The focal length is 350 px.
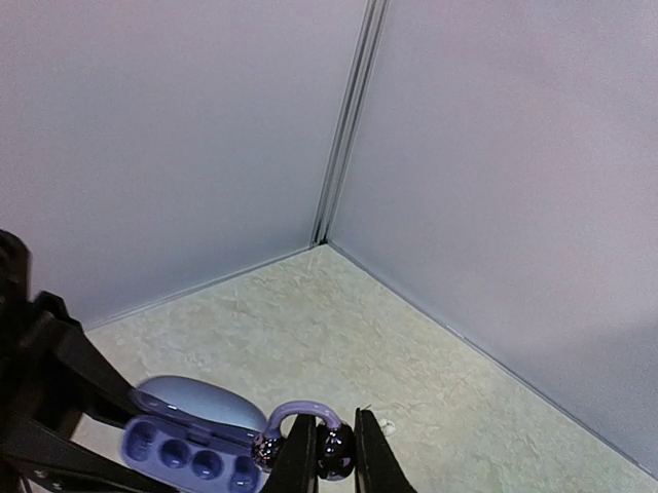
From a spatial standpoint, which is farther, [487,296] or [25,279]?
[487,296]

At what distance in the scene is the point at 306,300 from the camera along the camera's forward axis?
2.083 ft

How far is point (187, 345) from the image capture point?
19.02 inches

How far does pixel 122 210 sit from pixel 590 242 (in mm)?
717

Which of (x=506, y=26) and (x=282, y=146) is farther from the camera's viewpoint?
(x=282, y=146)

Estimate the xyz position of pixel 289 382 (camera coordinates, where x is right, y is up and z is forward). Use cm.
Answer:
(-5.9, -19.7, 47.4)

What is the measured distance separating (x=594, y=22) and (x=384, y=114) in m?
0.429

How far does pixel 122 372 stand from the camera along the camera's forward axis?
1.341 feet

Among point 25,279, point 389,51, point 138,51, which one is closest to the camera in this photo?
point 25,279

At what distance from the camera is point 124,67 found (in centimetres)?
35.7

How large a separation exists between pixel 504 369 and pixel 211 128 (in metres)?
0.664

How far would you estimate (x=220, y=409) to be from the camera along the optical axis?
0.117 metres

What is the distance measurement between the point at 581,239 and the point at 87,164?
730mm

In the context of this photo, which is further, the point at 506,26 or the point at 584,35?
the point at 506,26

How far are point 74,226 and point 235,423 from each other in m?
0.454

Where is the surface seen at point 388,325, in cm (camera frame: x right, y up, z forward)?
(10.5, -14.6, 62.2)

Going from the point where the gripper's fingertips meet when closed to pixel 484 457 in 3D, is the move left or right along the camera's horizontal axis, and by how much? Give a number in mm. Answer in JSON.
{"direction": "right", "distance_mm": 223}

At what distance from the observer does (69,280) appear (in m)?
0.437

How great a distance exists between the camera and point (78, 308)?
467 millimetres

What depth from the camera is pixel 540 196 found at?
48.6cm

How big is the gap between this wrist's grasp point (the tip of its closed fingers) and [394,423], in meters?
0.414

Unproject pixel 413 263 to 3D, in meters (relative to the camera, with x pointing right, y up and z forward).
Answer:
(0.167, -0.037, 0.691)

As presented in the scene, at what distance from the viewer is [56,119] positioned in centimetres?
32.4

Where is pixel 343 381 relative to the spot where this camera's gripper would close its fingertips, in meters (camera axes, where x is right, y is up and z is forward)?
(0.019, -0.151, 0.403)

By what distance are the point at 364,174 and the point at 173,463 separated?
666 mm

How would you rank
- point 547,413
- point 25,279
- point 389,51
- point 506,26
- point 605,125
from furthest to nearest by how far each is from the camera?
point 389,51 → point 547,413 → point 506,26 → point 605,125 → point 25,279

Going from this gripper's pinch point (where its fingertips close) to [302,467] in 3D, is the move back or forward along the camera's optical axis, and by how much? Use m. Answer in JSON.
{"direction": "back", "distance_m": 0.029}
